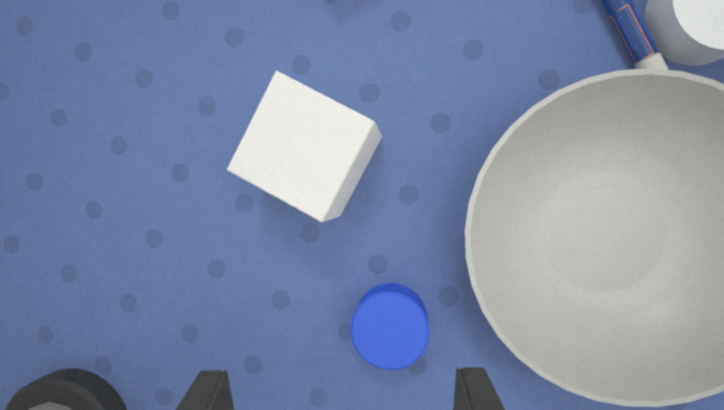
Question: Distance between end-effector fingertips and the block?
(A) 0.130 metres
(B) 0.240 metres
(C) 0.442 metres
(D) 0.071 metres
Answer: A

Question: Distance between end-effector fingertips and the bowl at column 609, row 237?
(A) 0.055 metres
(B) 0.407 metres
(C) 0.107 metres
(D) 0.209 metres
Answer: D

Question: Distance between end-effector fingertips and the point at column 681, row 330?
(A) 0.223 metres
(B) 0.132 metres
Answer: A

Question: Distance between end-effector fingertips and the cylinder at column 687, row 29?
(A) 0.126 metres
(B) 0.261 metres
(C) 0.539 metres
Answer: B

